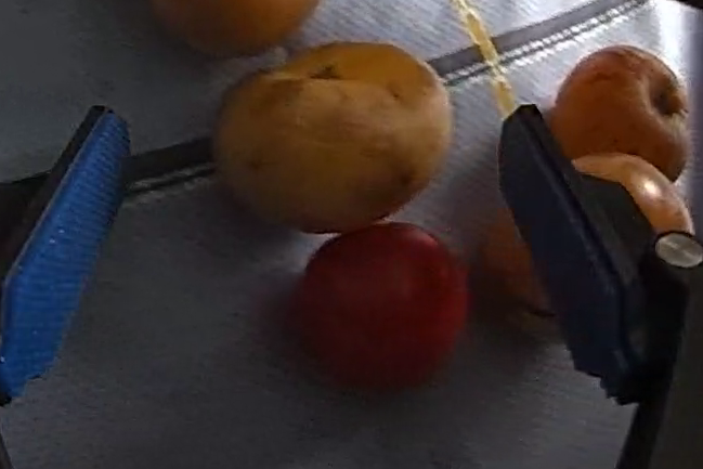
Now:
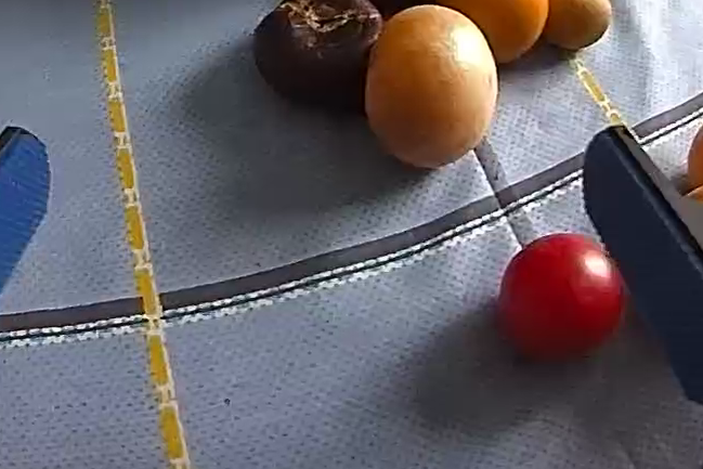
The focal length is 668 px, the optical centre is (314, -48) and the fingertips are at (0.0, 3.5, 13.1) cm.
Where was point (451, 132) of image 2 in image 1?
[260, 14]
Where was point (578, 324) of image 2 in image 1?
[411, 348]
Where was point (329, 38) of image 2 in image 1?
out of view
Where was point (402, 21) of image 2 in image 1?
out of view
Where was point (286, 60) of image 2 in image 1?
out of view
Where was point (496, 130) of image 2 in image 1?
[317, 13]
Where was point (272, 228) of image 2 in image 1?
out of view
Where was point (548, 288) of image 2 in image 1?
[376, 295]
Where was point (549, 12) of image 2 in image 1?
out of view
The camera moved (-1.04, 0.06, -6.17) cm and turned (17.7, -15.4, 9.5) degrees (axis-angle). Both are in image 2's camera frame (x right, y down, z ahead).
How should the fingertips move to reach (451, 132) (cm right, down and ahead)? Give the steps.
Same point in image 1: (260, 14)
Lens distortion: small
With the camera's turn undone = (260, 14) rotated by (-17.7, 15.4, -9.5) degrees = (476, 232)
Disparity in y = 232 - 132 = 100 px
Pixels from centre = 232 - (-48) = 280 px
Depth = (focal length × move down - pixels from centre × move ahead) / disparity = (668 × 0.06 - 280 × (-6.17)) / 100 = (40.08 - (-1727.6)) / 100 = 1767.68 / 100 = 17.7 cm
Right of the camera ≈ 3.8 cm
Down from the camera ≈ 5.0 cm
Offset = (right, down, depth) - fingertips = (3.8, 5.0, 17.7) - (0.0, 3.5, 13.1) = (3.8, 1.5, 4.6) cm
Would closing now pinch that exact spot? no
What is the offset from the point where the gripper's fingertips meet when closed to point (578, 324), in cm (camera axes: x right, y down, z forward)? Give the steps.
Same point in image 1: (411, 348)
Lens distortion: large, but it mostly cancels out here
With the camera's turn undone = (411, 348) rotated by (-17.7, 15.4, -9.5) degrees = (790, 728)
Disparity in y = 728 - 324 = 404 px
Pixels from centre = 728 - (-48) = 776 px
Depth = (focal length × move down - pixels from centre × move ahead) / disparity = (668 × 0.06 - 776 × (-6.17)) / 404 = (40.08 - (-4787.92)) / 404 = 4828 / 404 = 12.0 cm
Right of the camera ≈ 5.7 cm
Down from the camera ≈ 8.1 cm
Offset = (right, down, depth) - fingertips = (5.7, 8.1, 12.0) - (0.0, 3.5, 13.1) = (5.7, 4.6, -1.1) cm
Would closing now pinch that exact spot? no
